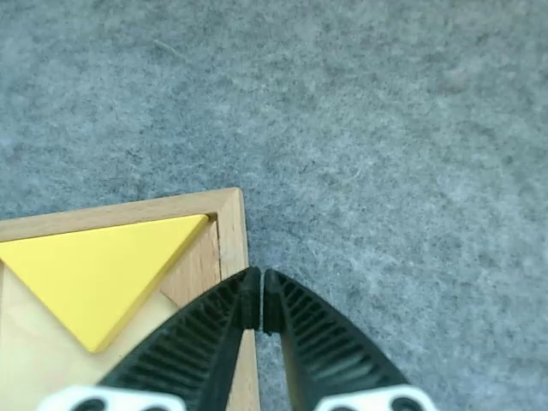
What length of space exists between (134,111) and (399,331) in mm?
147

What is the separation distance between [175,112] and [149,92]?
17 millimetres

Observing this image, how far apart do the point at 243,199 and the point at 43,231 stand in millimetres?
86

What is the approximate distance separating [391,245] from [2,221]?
166 mm

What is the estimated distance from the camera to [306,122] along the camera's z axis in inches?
6.53

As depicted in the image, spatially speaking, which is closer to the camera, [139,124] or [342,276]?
[342,276]

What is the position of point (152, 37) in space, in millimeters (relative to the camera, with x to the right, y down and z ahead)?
(-63, -82, 188)

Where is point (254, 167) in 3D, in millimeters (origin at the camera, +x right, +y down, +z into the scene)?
(-12, -16, 165)

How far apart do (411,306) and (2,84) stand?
0.220 metres

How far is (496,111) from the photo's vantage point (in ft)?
0.509

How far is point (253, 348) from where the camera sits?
14.7 cm

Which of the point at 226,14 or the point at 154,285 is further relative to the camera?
the point at 226,14

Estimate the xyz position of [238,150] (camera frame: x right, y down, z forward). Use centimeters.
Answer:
(-2.0, -2.4, 16.8)

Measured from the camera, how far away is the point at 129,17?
19.2 centimetres

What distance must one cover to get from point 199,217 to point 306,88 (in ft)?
0.239

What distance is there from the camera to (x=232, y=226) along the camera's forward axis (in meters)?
0.152

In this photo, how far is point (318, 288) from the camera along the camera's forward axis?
150 mm

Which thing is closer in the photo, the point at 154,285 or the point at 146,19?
the point at 154,285

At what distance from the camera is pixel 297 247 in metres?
0.155

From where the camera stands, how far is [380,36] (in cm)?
17.1

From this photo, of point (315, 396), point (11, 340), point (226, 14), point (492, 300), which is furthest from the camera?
point (226, 14)

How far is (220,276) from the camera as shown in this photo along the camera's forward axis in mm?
149

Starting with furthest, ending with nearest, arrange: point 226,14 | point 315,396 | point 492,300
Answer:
point 226,14 → point 492,300 → point 315,396
